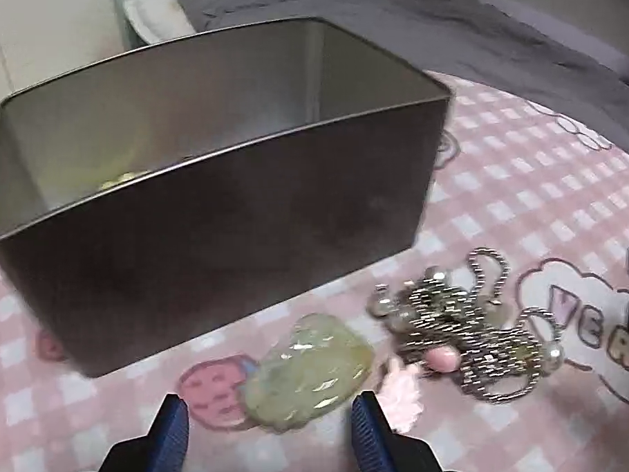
From end to end, how long is the pale green jade pendant @ (307, 369)? Measure in centimetres. Roughly is fine.
4

Q: distance between the small pink charm @ (403, 390) and the pale green jade pendant @ (307, 369)? Measure in centimetres. Roughly is fine.
3

Tell me the distance from the camera to the small pink charm @ (403, 390). Measure in centimetres. Roughly is fine.
13

What's the distance to the dark metal tin @ (213, 243) from the camera position? Measure in centimetres. Roughly is fine.
12

